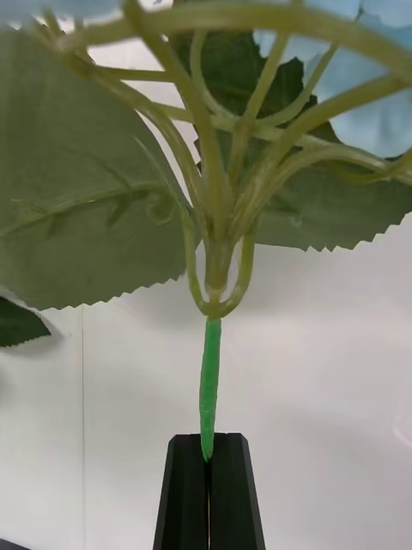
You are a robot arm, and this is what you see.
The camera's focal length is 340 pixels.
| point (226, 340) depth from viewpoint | 20 cm. |
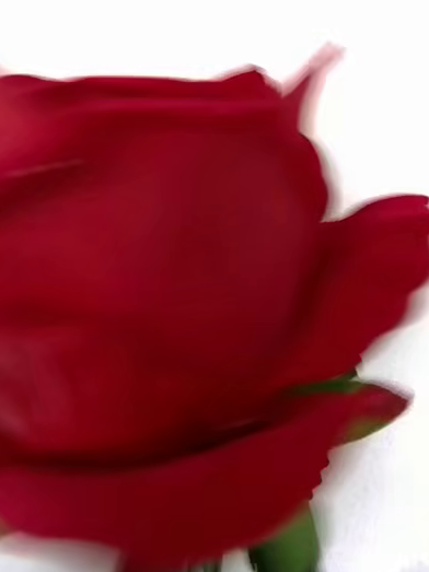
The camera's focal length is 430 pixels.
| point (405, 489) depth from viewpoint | 14 cm. |
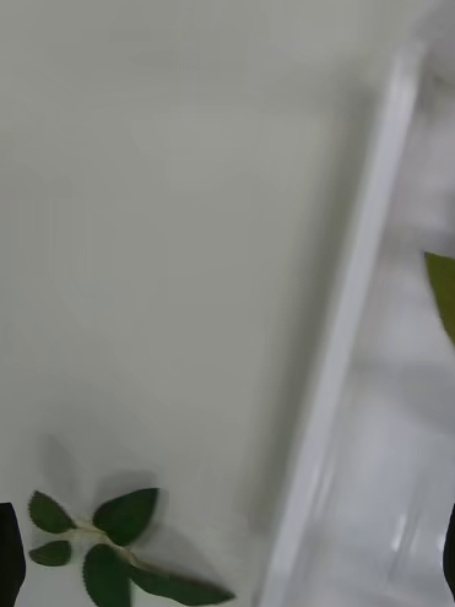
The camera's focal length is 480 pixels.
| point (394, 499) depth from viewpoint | 28 cm. |
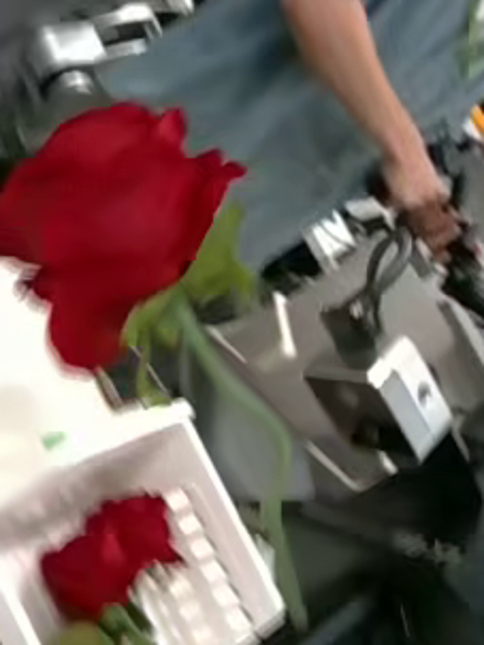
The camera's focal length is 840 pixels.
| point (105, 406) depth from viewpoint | 92 cm. |
